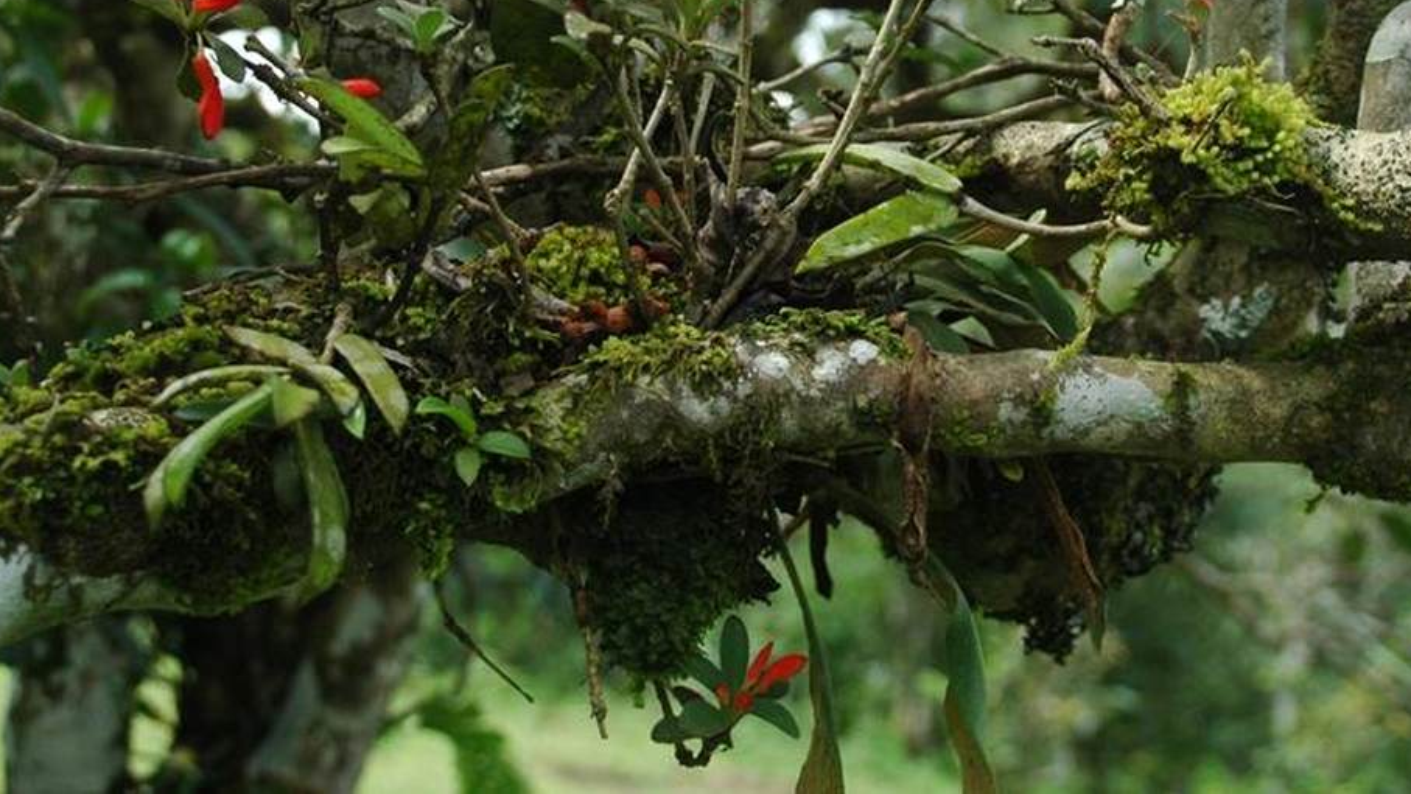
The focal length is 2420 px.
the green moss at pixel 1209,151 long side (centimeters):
11.8
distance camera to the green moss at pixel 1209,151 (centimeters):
112.6
